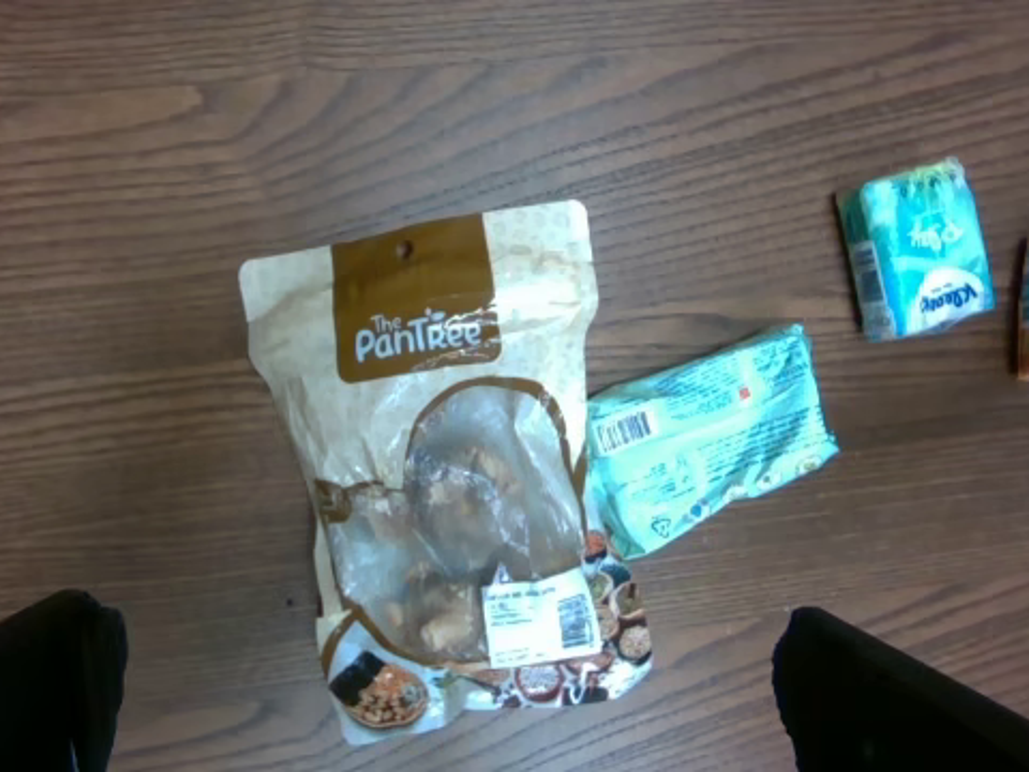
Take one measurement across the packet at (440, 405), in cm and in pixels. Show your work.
Real span: about 21.4 cm
Edge pixels: (408, 229), (495, 708)
Span in pixels = sqrt((495 - 408)^2 + (708 - 229)^2) = 487 px
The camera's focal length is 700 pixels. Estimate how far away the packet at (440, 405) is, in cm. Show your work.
Depth = focal length * real span / span in pixels = 700 * 21.4 / 487 = 30.8 cm
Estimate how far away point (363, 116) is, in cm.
31.6
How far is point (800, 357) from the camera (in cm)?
31.5
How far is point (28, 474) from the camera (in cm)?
31.1
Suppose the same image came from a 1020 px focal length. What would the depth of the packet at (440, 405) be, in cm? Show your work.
Depth = focal length * real span / span in pixels = 1020 * 21.4 / 487 = 44.8 cm
